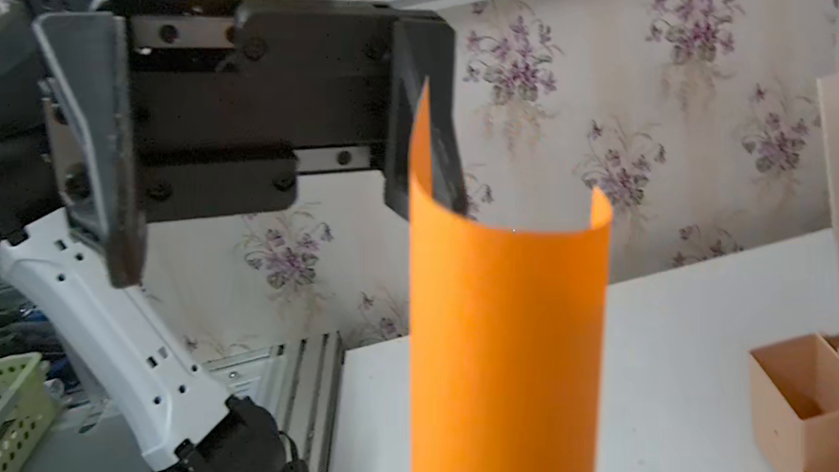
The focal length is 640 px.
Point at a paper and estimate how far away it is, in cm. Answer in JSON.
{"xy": [505, 344], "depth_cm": 6.4}
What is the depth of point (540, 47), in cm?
78.0
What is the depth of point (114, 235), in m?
0.148
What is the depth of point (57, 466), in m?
0.719
